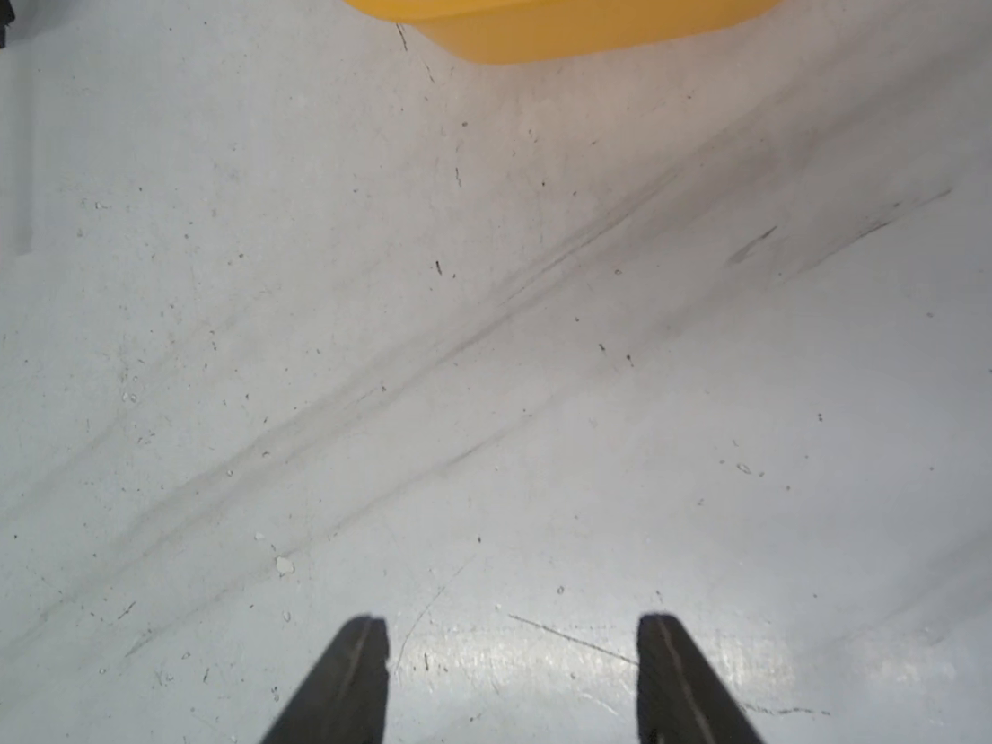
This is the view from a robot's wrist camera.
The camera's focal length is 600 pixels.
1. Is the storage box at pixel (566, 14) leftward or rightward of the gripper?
It's right for the storage box at pixel (566, 14).
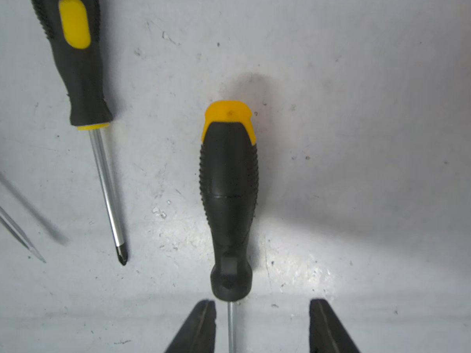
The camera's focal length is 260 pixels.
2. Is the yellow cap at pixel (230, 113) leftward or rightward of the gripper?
It's left for the yellow cap at pixel (230, 113).
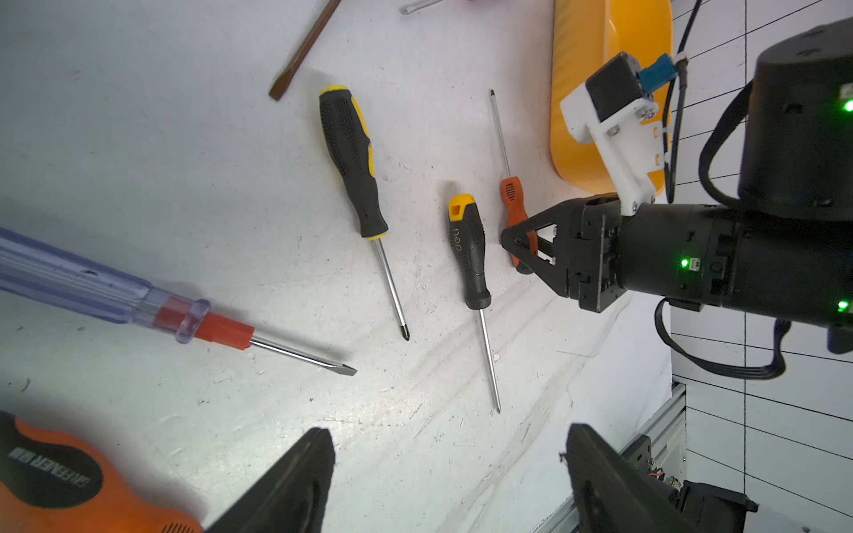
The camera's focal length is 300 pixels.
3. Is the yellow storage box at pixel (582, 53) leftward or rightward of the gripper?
It's right for the yellow storage box at pixel (582, 53).
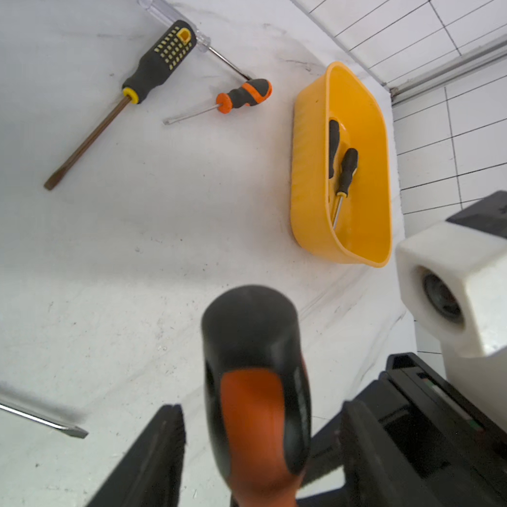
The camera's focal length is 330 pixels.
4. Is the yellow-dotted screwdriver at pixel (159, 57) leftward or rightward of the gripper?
It's left for the yellow-dotted screwdriver at pixel (159, 57).
